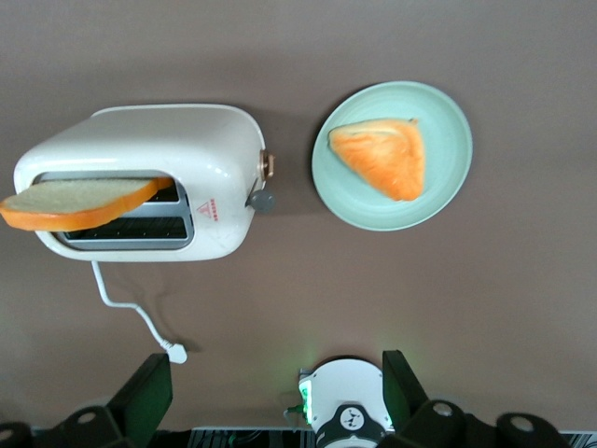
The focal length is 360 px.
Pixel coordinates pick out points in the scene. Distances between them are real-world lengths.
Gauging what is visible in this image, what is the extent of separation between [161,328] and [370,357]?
1.291 feet

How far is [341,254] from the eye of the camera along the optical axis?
561mm

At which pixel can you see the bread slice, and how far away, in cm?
[80,201], 28.7 cm

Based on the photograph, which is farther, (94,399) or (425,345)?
(94,399)

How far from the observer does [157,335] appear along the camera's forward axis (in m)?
0.64

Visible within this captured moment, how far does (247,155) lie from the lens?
0.38 metres

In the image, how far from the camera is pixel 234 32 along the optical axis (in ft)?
1.34

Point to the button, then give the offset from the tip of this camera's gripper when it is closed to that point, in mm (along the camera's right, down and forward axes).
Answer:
(262, 199), offset (-29, -78, 197)

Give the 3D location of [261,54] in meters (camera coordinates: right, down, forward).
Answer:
(-0.048, -0.199, 0.419)

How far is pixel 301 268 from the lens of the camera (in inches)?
22.68

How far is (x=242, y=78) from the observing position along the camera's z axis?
1.421 ft

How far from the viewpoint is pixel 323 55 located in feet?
1.37

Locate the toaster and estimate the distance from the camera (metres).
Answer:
(177, 140), 0.330 metres

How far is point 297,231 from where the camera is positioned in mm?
541

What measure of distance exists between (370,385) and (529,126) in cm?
48.4

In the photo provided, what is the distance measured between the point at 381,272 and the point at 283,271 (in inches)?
6.24

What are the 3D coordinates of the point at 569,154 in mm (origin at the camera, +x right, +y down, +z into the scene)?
(350, -92, 467)

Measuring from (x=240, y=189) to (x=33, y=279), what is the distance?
0.50 meters

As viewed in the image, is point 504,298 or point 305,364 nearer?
point 504,298

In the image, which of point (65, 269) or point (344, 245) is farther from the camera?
point (65, 269)
